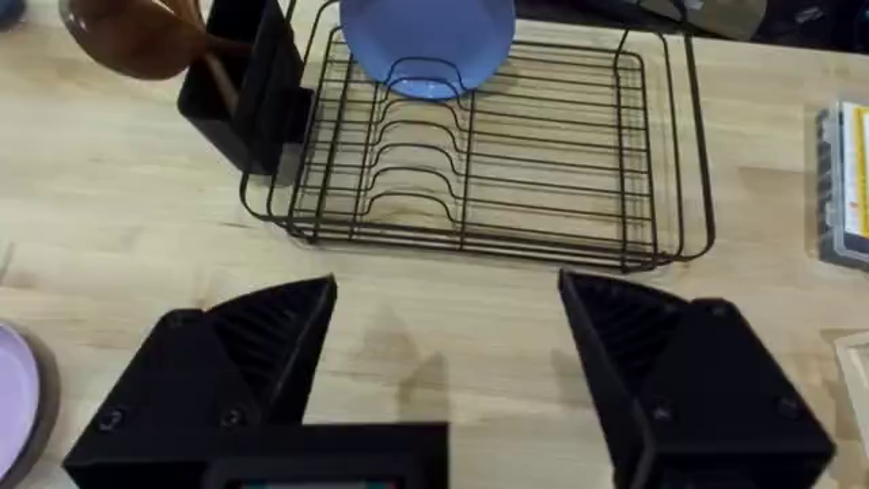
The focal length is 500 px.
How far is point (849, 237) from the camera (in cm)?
48.4
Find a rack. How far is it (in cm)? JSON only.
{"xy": [532, 169], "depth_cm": 54.0}
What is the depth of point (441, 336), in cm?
47.1
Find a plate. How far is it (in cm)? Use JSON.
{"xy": [429, 45], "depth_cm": 53.2}
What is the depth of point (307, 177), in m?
0.532
